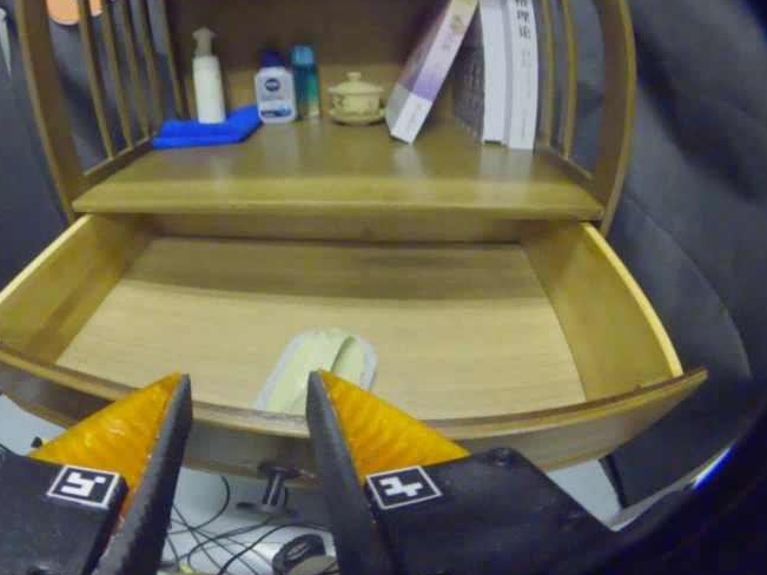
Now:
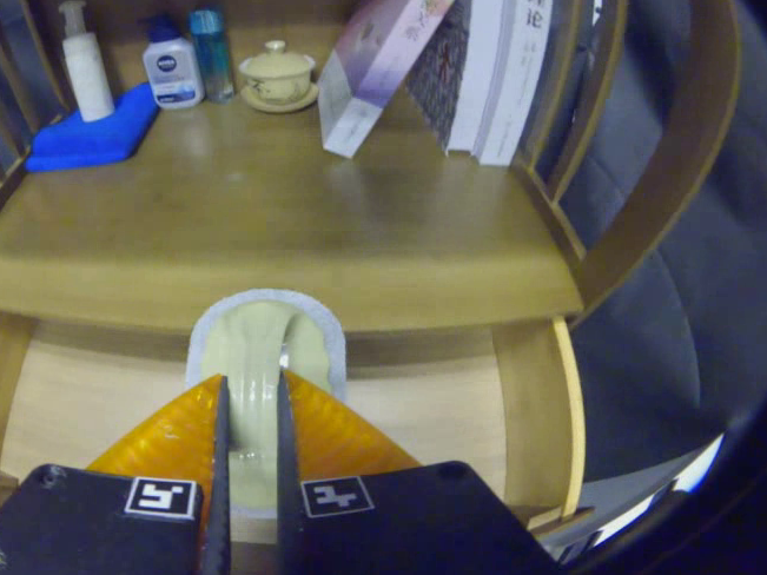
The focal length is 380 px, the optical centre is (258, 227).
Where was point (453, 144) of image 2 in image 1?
[486, 134]
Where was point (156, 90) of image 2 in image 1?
[261, 107]
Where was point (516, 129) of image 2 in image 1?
[531, 117]
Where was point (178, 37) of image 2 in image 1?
[281, 65]
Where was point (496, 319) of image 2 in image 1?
[529, 212]
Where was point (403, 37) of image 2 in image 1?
[440, 50]
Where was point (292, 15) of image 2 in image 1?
[367, 56]
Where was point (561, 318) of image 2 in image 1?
[587, 219]
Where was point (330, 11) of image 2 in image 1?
[394, 54]
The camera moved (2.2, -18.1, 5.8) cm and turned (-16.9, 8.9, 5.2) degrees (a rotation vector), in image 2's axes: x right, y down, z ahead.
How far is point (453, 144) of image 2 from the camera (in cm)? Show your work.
Match in image 1: (486, 134)
Lens distortion: too large to triangulate
Estimated depth ≈ 32.0 cm
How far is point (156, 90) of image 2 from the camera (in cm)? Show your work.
Match in image 1: (261, 107)
Lens distortion: too large to triangulate
Estimated depth ≈ 41.6 cm
